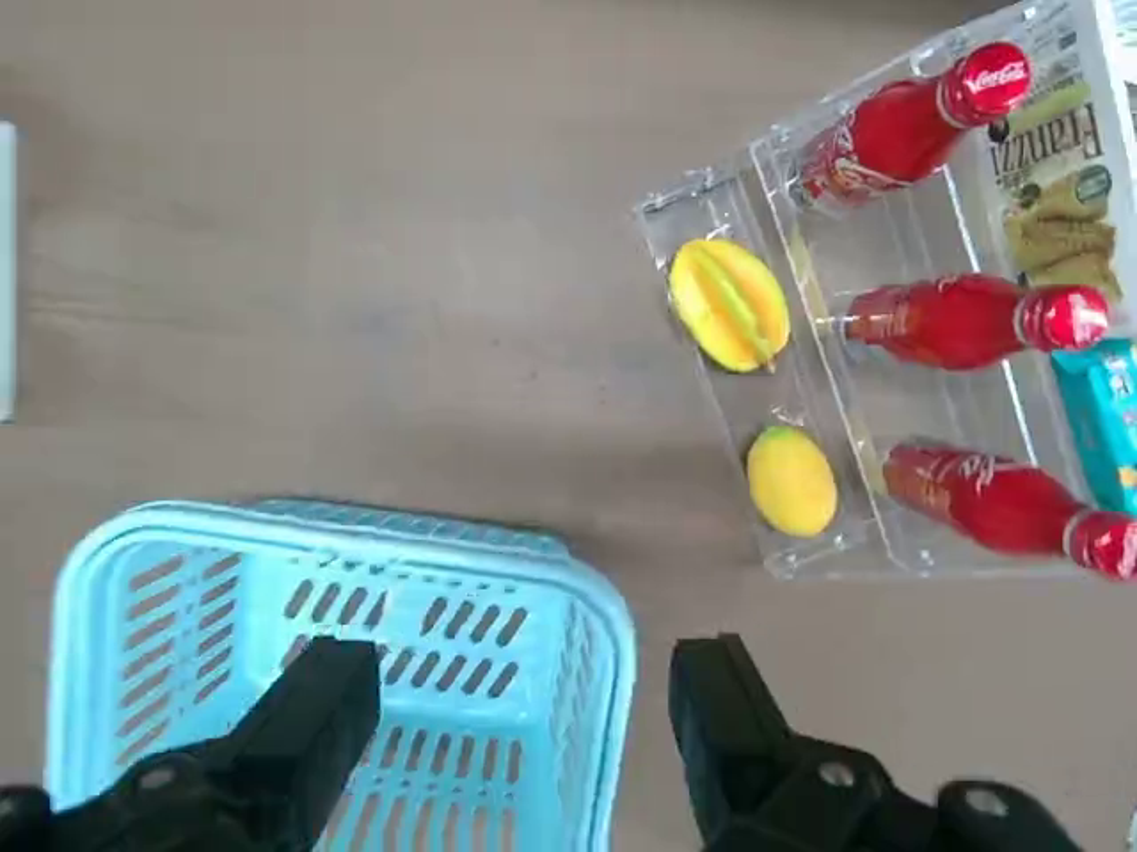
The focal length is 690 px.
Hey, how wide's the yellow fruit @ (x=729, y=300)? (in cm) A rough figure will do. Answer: about 7 centimeters
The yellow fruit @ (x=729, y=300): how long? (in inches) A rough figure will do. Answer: about 4 inches
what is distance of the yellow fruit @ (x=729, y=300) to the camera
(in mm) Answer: about 470 millimeters
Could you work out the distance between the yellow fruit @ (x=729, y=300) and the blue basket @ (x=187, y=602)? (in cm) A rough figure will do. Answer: about 43 centimeters
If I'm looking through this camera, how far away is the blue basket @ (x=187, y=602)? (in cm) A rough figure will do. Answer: about 47 centimeters
